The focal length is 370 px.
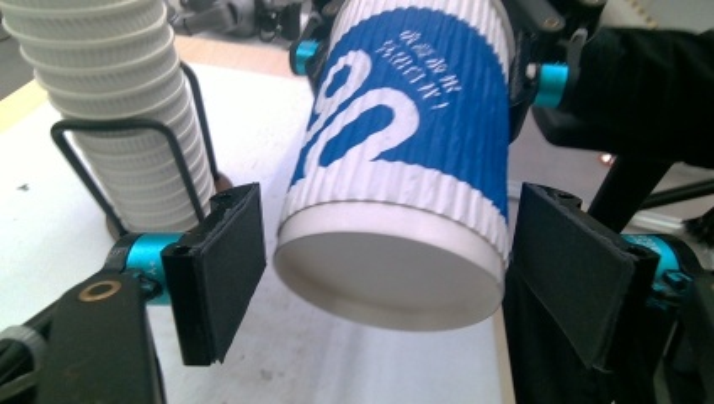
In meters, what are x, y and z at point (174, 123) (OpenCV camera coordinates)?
(-0.121, -0.052, 0.240)

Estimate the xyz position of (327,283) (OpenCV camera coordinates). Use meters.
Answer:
(-0.009, 0.024, 0.109)

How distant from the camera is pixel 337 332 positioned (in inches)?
10.76

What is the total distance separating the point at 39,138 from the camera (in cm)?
38.3

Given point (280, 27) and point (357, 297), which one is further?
point (280, 27)

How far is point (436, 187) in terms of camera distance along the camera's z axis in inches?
3.57

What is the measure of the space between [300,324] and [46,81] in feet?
0.72

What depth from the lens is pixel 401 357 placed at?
0.870 ft

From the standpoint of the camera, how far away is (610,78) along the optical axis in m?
0.29

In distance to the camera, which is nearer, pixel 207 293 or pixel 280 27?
pixel 207 293

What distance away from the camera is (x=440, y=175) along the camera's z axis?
9.2cm

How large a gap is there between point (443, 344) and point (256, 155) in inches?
10.44

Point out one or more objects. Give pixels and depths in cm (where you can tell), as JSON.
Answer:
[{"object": "cup", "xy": [404, 169], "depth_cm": 9.2}, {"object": "black wire holder", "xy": [127, 127]}]

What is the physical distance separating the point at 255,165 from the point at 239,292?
31.5cm

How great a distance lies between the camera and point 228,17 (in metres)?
1.80

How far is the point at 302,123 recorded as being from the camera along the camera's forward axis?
0.45 metres

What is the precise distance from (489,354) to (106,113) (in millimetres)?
303

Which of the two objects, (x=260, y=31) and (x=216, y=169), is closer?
(x=216, y=169)
